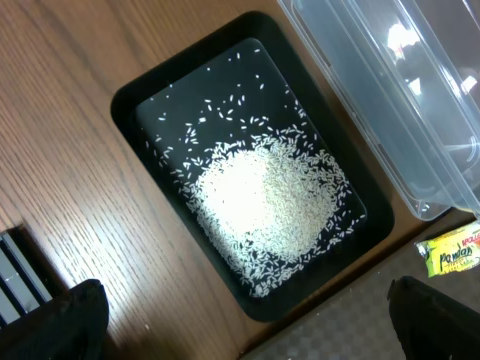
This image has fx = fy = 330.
Operator: Measure how far the black tray located at column 251, row 30 sits above or below the gripper's centerline in the wrist view.
a. up: 6 centimetres
b. down: 6 centimetres
Robot: a.
Operator: Approach-axis distance from fingertips to the black tray located at column 251, row 30, please.
a. 91 centimetres
b. 54 centimetres
c. 31 centimetres
d. 156 centimetres
Robot: c.
